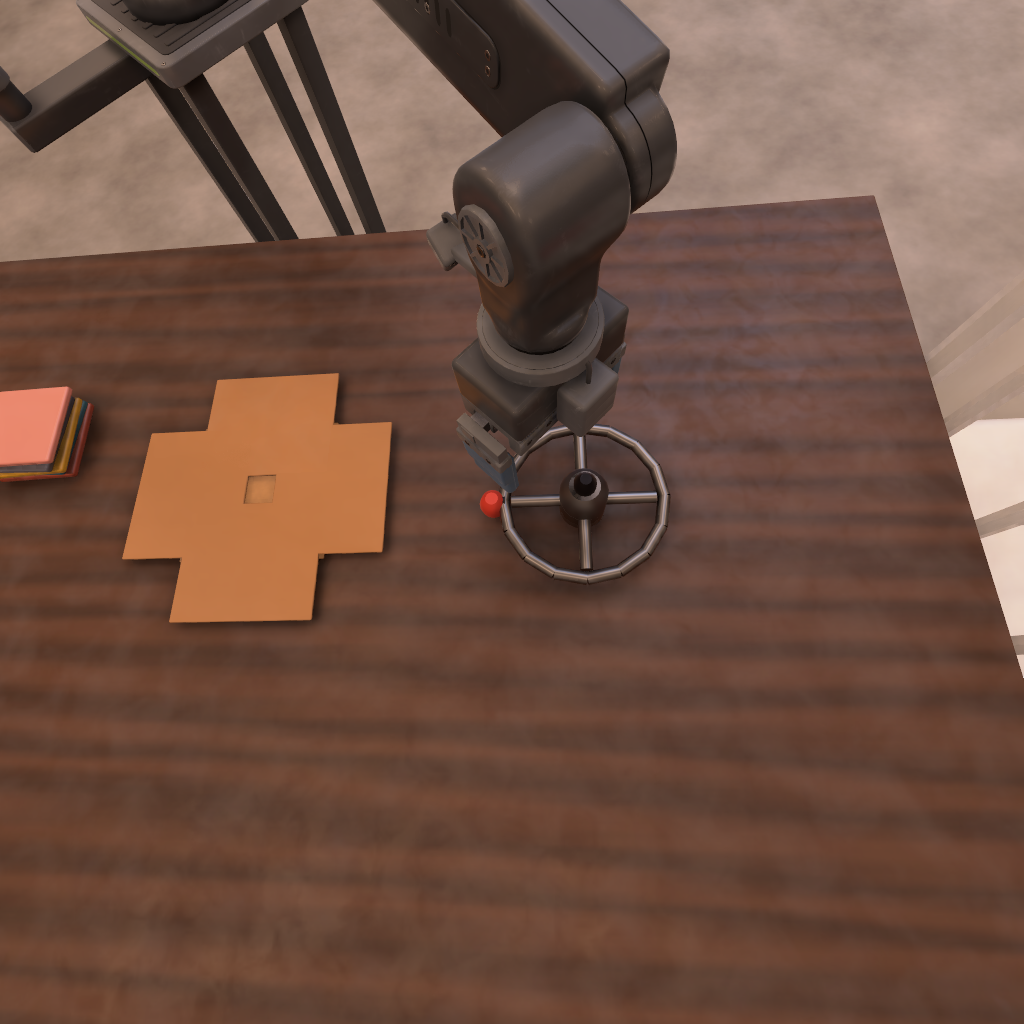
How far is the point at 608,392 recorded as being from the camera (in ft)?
0.962

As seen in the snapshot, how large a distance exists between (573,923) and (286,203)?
2.034 m

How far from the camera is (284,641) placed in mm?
487

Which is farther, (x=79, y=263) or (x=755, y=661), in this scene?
(x=79, y=263)

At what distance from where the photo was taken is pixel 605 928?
0.396 m

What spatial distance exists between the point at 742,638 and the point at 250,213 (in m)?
0.919

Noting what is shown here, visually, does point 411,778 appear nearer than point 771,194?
Yes

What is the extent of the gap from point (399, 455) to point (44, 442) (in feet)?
1.214

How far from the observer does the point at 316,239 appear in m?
0.645

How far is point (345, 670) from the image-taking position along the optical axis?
1.554ft

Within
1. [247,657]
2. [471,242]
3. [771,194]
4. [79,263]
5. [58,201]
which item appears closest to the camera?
[471,242]

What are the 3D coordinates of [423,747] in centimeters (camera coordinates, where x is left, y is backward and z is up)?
(7.8, -44.7, -20.7)

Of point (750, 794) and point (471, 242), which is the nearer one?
point (471, 242)

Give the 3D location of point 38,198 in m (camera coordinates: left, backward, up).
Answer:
(1.674, -1.802, 1.108)

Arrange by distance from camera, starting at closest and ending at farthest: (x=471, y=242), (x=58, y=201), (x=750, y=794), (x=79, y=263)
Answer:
(x=471, y=242)
(x=750, y=794)
(x=79, y=263)
(x=58, y=201)

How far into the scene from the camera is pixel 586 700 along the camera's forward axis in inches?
17.66

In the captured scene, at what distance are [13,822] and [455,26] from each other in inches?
27.06

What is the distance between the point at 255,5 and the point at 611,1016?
0.971 metres

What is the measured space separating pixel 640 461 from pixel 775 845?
343mm

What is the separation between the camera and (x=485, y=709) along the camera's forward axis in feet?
1.486

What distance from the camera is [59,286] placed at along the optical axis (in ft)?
2.149

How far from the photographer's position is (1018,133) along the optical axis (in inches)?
60.60

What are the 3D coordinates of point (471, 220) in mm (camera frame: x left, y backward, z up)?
(16, -204, 116)
